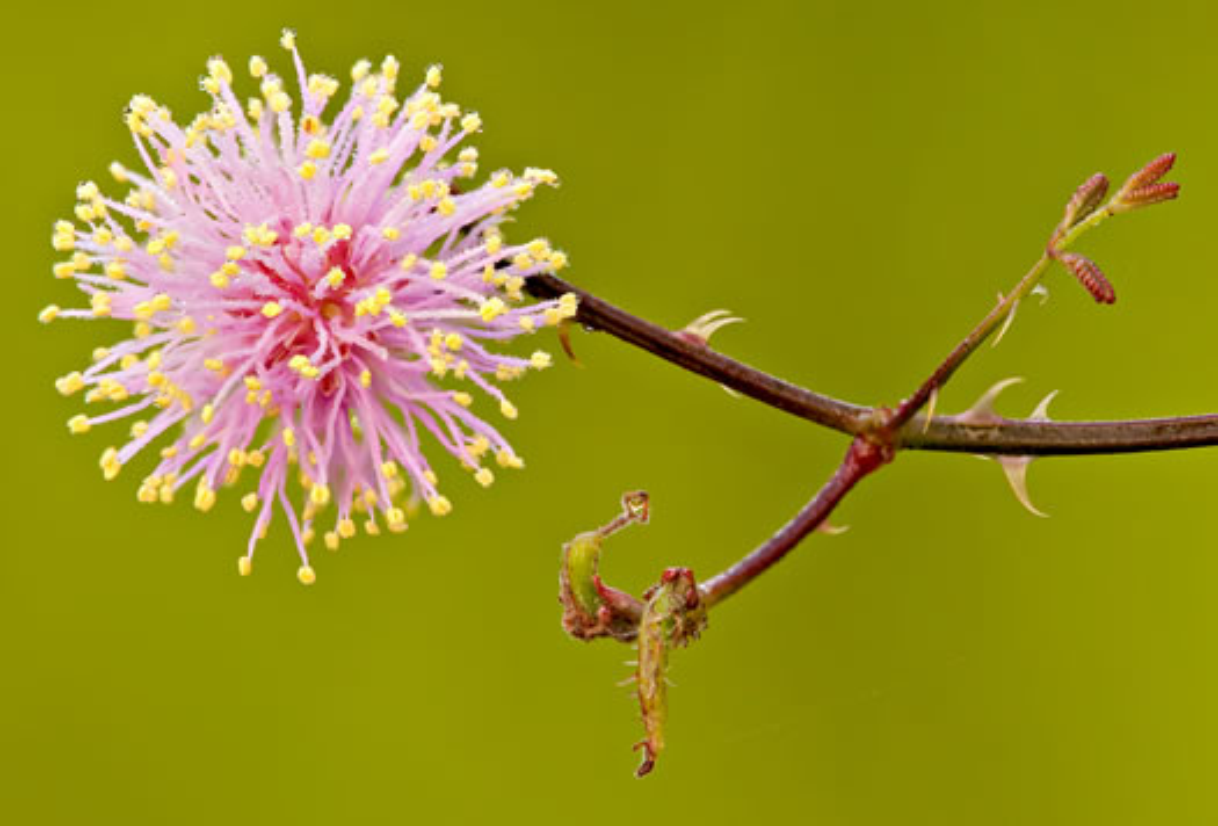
The pink powderpuff flower near 305,298 sits 80 mm from the camera.
The estimated depth of the spot at pixel 578,309 from the camera is 79 mm.
A string stretched from the spot at pixel 578,309 to the pink powderpuff flower near 305,298 would measure 10 mm.
Measured from the camera, the spot at pixel 418,286 is 79 mm away.
From the spot at pixel 418,286 to the spot at pixel 344,193 it is 5 mm.
The depth of the spot at pixel 488,244 is 78 mm.
Relative to the camera, the spot at pixel 344,193 sits at a depth of 81 mm.
